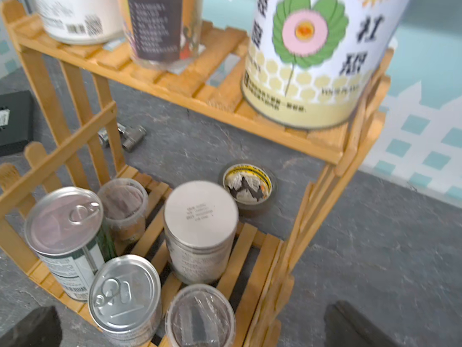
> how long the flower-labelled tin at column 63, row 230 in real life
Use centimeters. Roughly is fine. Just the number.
9
